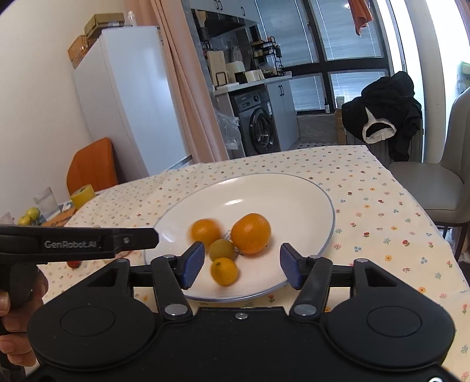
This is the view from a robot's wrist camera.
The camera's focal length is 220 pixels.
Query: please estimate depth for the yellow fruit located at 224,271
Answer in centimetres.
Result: 18.5 centimeters.
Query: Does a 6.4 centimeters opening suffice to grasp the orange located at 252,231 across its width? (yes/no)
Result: Yes.
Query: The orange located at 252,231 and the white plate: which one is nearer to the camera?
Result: The orange.
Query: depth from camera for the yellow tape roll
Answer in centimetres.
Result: 51.5 centimeters.
